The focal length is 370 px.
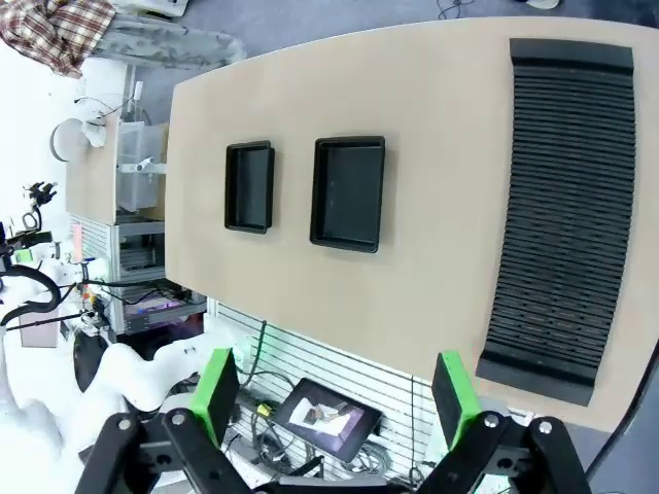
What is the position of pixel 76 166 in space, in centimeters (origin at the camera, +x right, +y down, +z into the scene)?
(-172.5, -61.9, 204.8)

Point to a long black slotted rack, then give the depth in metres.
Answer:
(566,206), 0.412 metres

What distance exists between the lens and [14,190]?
228.6 cm

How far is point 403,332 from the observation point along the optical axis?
605 mm

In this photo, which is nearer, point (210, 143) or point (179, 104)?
point (210, 143)

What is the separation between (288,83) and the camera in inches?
27.42

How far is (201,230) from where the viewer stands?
3.034 ft

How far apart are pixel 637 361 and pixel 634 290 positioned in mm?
104

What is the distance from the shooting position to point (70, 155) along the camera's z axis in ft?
5.593

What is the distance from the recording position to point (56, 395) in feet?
7.930

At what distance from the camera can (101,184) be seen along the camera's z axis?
5.688 feet

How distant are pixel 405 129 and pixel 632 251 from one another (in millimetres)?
394

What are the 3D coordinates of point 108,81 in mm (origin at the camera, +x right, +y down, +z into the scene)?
(-2100, -1666, 2782)

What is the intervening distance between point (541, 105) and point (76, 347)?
232.4 cm

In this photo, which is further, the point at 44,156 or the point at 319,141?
the point at 44,156

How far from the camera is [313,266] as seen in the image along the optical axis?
70.9cm

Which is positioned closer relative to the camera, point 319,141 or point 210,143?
point 319,141

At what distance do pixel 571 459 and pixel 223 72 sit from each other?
964 mm
